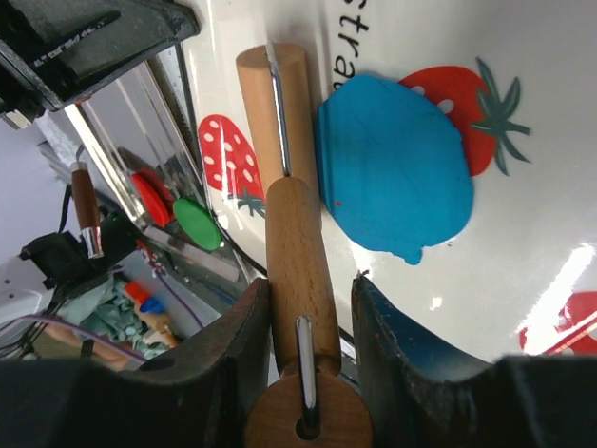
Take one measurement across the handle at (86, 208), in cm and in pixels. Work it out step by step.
Real span ≈ 12.7 cm
Edge pixels: (78, 162), (95, 258)
Span in pixels = √((95 − 78)² + (258 − 162)²) = 97 px
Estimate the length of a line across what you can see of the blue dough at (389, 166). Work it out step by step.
Real span ≈ 8.6 cm
Edge pixels: (331, 96), (448, 238)
Span in pixels = √((448 − 331)² + (238 − 96)²) = 184 px
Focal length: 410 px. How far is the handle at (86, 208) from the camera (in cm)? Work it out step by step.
Distance from the camera = focal length × real span / span in pixels = 410 × 12.7 / 97 = 53.7 cm
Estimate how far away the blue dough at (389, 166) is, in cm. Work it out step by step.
Distance from the camera = focal length × real span / span in pixels = 410 × 8.6 / 184 = 19.2 cm
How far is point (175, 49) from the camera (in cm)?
23.6
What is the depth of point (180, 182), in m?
0.387
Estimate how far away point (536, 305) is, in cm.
18.6
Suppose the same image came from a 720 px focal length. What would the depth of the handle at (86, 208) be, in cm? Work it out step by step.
Distance from the camera = focal length × real span / span in pixels = 720 × 12.7 / 97 = 94.3 cm
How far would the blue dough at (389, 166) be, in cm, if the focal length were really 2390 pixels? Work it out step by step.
Distance from the camera = focal length × real span / span in pixels = 2390 × 8.6 / 184 = 111.7 cm
